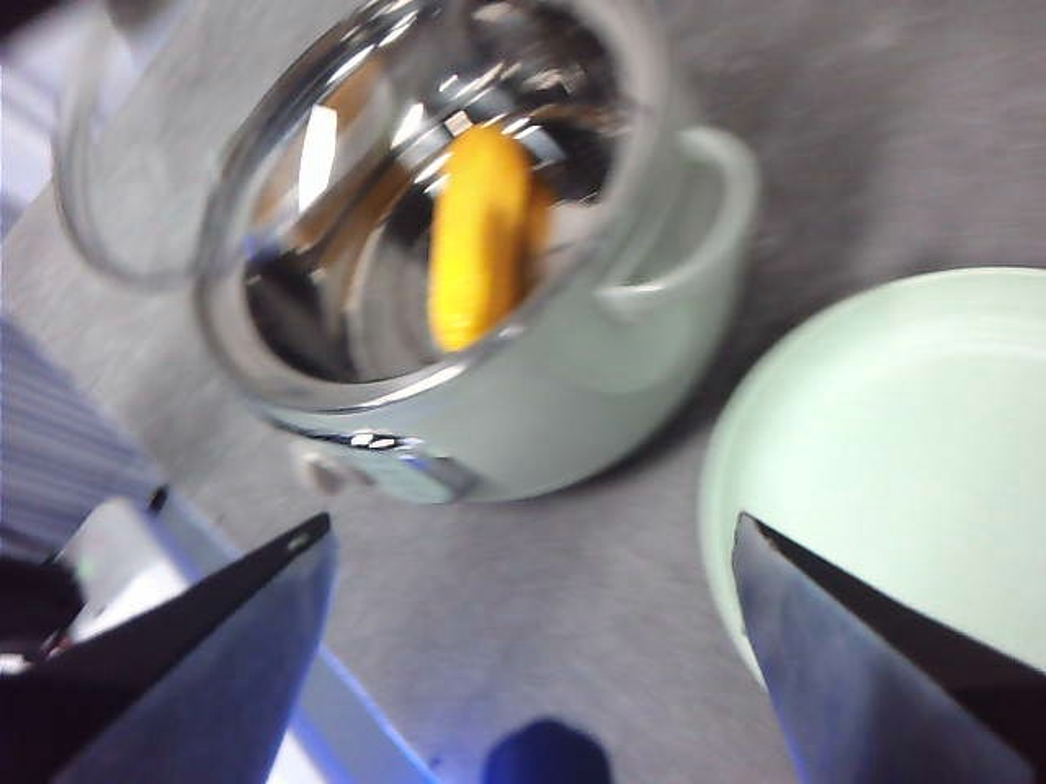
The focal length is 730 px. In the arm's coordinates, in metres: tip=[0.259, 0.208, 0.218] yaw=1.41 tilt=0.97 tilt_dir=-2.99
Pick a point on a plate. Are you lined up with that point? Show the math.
Plate: at (914, 456)
Spot straight below the gripper: (743, 698)
Error right in the picture ~ 0.083 m
Error up in the picture ~ 0.084 m
Picture right, in the arm's axes = (cos(yaw), sin(yaw)) = (cos(1.41), sin(1.41)) = (0.160, 0.987)
Picture up, in the arm's axes = (-sin(yaw), cos(yaw)) = (-0.987, 0.160)
Move = error right * picture right + error up * picture up = 0.083 * (0.160, 0.987) + 0.084 * (-0.987, 0.160) = (-0.070, 0.095) m
Goal = tip + move = (0.259, 0.208) + (-0.070, 0.095) = (0.189, 0.303) m
Distance to move = sqrt((-0.070)**2 + 0.095**2) = 0.118 m
Lined up (within 0.02 m)? 0.118 >= 0.02, so no
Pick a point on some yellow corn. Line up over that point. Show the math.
Yellow corn: at (474, 236)
Spot straight below the gripper: (743, 698)
Error right in the picture ~ -0.082 m
Error up in the picture ~ 0.195 m
Picture right, in the arm's axes = (cos(yaw), sin(yaw)) = (cos(1.41), sin(1.41)) = (0.160, 0.987)
Picture up, in the arm's axes = (-sin(yaw), cos(yaw)) = (-0.987, 0.160)
Move = error right * picture right + error up * picture up = -0.082 * (0.160, 0.987) + 0.195 * (-0.987, 0.160) = (-0.206, -0.050) m
Goal = tip + move = (0.259, 0.208) + (-0.206, -0.050) = (0.053, 0.158) m
Distance to move = sqrt((-0.206)**2 + (-0.050)**2) = 0.212 m
Lined up before the move (within 0.02 m)? 0.212 >= 0.02, so no
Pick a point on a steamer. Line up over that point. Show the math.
Steamer: at (540, 394)
Spot straight below the gripper: (743, 698)
Error right in the picture ~ -0.042 m
Error up in the picture ~ 0.092 m
Picture right, in the arm's axes = (cos(yaw), sin(yaw)) = (cos(1.41), sin(1.41)) = (0.160, 0.987)
Picture up, in the arm's axes = (-sin(yaw), cos(yaw)) = (-0.987, 0.160)
Move = error right * picture right + error up * picture up = -0.042 * (0.160, 0.987) + 0.092 * (-0.987, 0.160) = (-0.098, -0.027) m
Goal = tip + move = (0.259, 0.208) + (-0.098, -0.027) = (0.161, 0.181) m
Distance to move = sqrt((-0.098)**2 + (-0.027)**2) = 0.102 m
Lined up before the move (within 0.02 m)? 0.102 >= 0.02, so no
